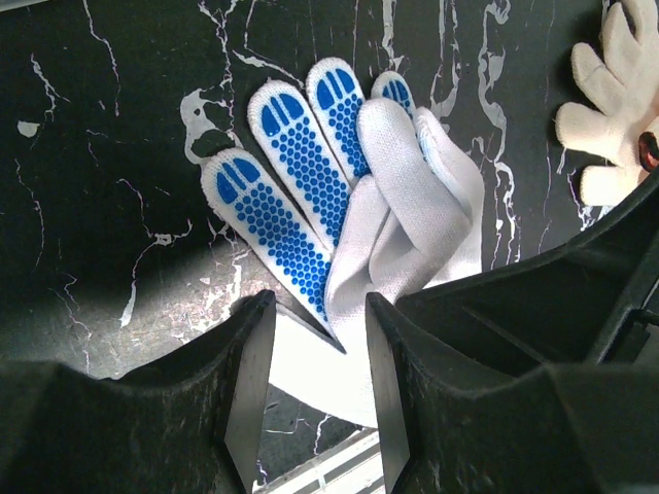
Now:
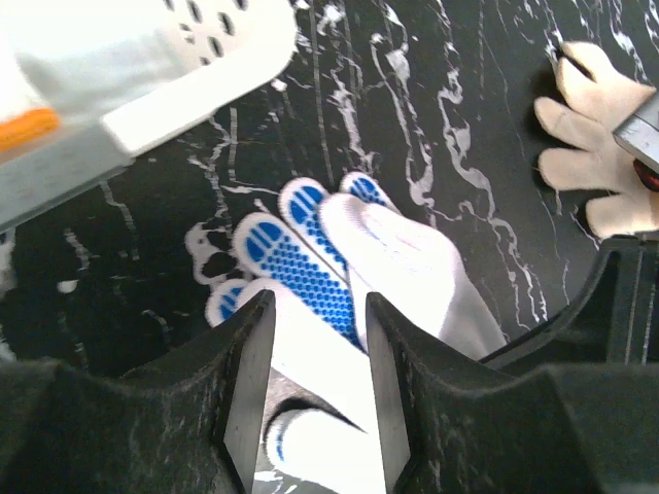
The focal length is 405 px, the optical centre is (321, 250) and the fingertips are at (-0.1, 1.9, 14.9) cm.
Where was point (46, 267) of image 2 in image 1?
[2, 98]
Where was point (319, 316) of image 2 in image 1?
[317, 215]
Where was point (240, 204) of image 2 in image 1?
[249, 78]
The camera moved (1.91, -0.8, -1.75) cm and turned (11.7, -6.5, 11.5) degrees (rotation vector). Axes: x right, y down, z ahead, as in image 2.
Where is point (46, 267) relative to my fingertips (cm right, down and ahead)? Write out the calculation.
In image 1: (2, 98)
Lens distortion: small
Corrected for the turn = (2, 98) rotated by (-11.7, 6.5, -11.5) degrees = (67, 248)
Shift in x = 67 − 46 = 21 px
Pixels from centre = 67 − 321 = -254 px
Depth = (focal length × move right − pixels from centre × move ahead) / shift = (405 × 1.91 − (-254) × (-1.75)) / 21 = (773.55 − 444.5) / 21 = 329.05 / 21 = 15.7 cm
Right of the camera ≈ -10.8 cm
Down from the camera ≈ 0.6 cm
Offset = (right, down, depth) − fingertips = (-10.8, 0.6, 15.7) − (-0.1, 1.9, 14.9) = (-10.7, -1.3, 0.8) cm
Is that point where the fingertips would close? no
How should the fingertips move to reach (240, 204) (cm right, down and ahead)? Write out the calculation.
In image 1: (249, 78)
Lens distortion: small
Corrected for the turn = (249, 78) rotated by (-11.7, 6.5, -11.5) degrees = (276, 182)
Shift in x = 276 − 240 = 36 px
Pixels from centre = 276 − 321 = -45 px
Depth = (focal length × move right − pixels from centre × move ahead) / shift = (405 × 1.91 − (-45) × (-1.75)) / 36 = (773.55 − 78.75) / 36 = 694.8 / 36 = 19.3 cm
Right of the camera = (x − centre x) × depth / focal length = (240 − 321) × 19.3 / 405 = -3.9 cm
Down from the camera = (y − centre y) × depth / focal length = (204 − 250) × 19.3 / 405 = -2.2 cm
Offset = (right, down, depth) − fingertips = (-3.9, -2.2, 19.3) − (-0.1, 1.9, 14.9) = (-3.8, -4.1, 4.4) cm
Is that point where the fingertips would close? no
